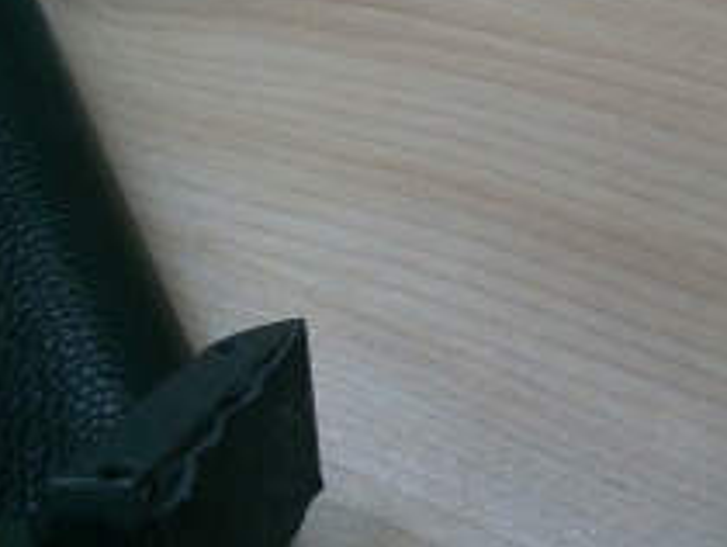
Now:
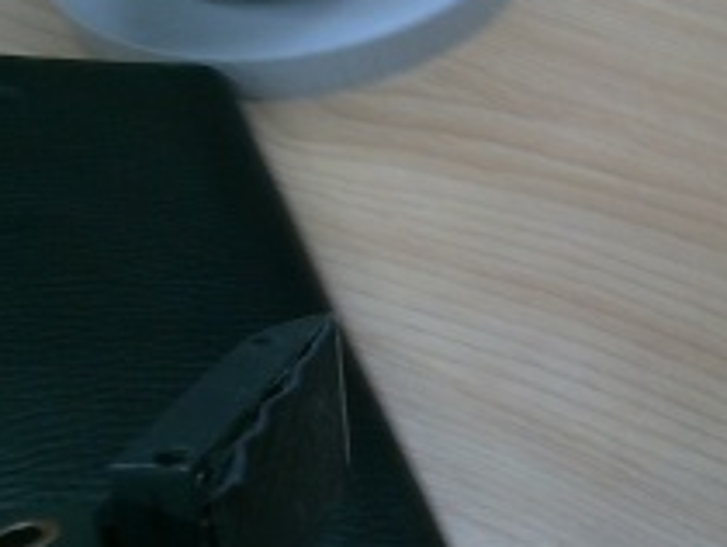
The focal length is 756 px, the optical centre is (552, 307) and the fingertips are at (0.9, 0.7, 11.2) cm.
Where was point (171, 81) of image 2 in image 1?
out of view
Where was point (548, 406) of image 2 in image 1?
[422, 315]
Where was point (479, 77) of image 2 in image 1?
out of view
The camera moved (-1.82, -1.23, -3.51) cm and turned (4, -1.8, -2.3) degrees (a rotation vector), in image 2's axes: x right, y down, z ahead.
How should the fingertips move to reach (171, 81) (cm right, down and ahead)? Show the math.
Same point in image 1: out of view, so can't triangulate
Depth by eye ≈ 20.8 cm
Right of the camera = (x - centre x) × depth / focal length = (171 - 552) × 20.8 / 756 = -10.5 cm
Down from the camera = (y - centre y) × depth / focal length = (81 - 307) × 20.8 / 756 = -6.2 cm
Offset = (right, down, depth) - fingertips = (-10.5, -6.2, 20.8) - (0.9, 0.7, 11.2) = (-11.4, -6.9, 9.6) cm
Between the fingers? no
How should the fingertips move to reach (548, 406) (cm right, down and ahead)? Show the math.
Same point in image 1: (422, 315)
Lens distortion: small
Without the rotation = (422, 315) rotated by (-4, 1.8, 2.3) degrees = (445, 363)
Parallax in x = 445 - 548 = -103 px
Pixels from centre = 445 - 552 = -107 px
Depth = (focal length × move right - pixels from centre × move ahead) / parallax = (756 × (-1.82) - (-107) × (-3.51)) / (-103) = (-1375.92 - 375.57) / (-103) = -1751.49 / (-103) = 17.0 cm
Right of the camera = (x - centre x) × depth / focal length = (548 - 552) × 17.0 / 756 = -0.1 cm
Down from the camera = (y - centre y) × depth / focal length = (406 - 307) × 17.0 / 756 = 2.2 cm
Offset = (right, down, depth) - fingertips = (-0.1, 2.2, 17.0) - (0.9, 0.7, 11.2) = (-1.0, 1.5, 5.8) cm
Between the fingers? no
